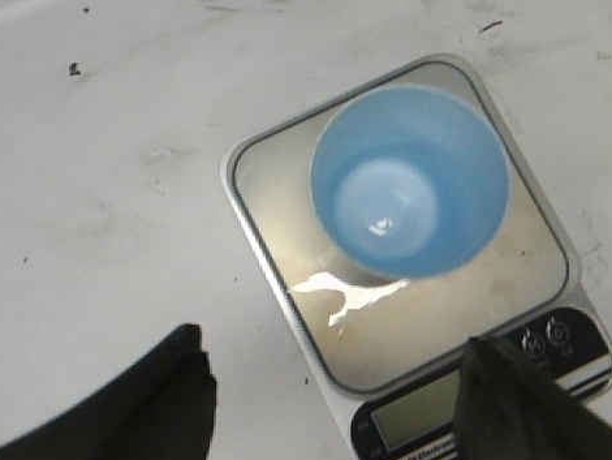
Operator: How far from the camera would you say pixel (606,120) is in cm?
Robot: 36 centimeters
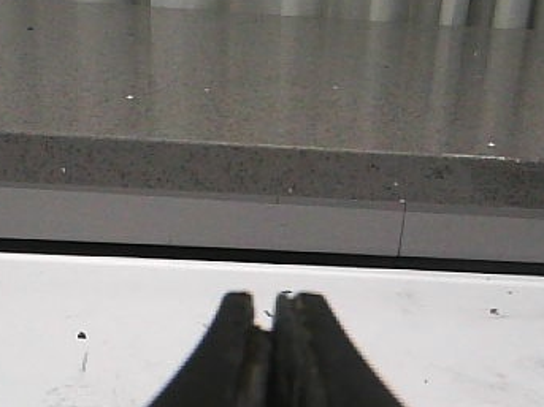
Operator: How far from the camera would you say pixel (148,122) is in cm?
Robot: 60 centimeters
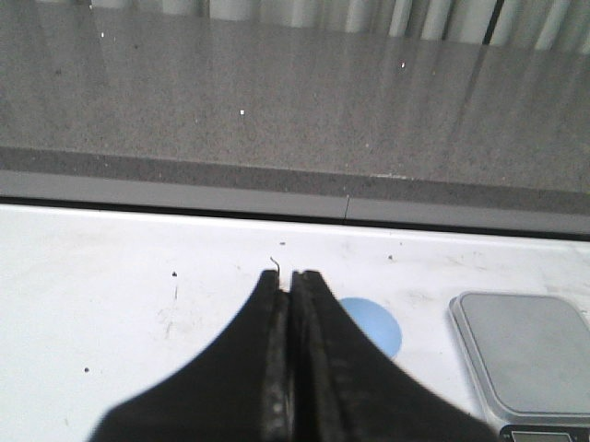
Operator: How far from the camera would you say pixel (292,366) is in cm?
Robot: 11 centimeters
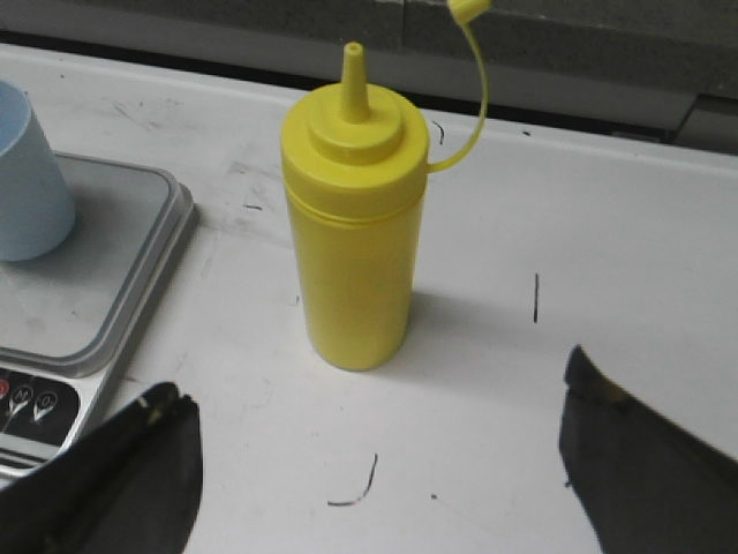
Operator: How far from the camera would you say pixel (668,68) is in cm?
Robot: 40 centimeters
